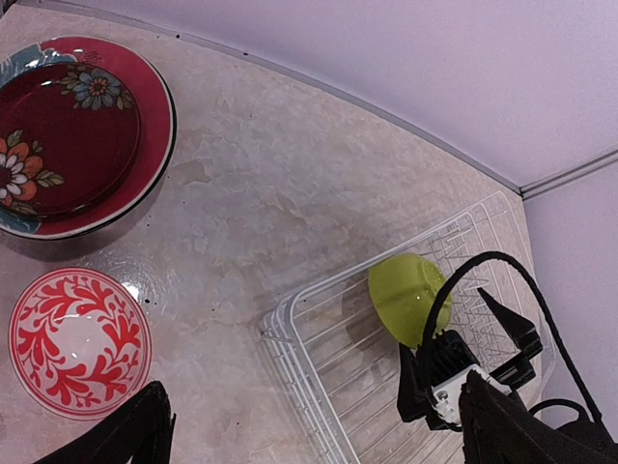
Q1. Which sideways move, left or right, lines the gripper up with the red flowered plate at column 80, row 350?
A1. left

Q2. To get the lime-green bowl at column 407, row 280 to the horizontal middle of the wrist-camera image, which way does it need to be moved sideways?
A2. left

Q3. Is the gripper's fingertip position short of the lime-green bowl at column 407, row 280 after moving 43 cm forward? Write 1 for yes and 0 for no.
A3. 0

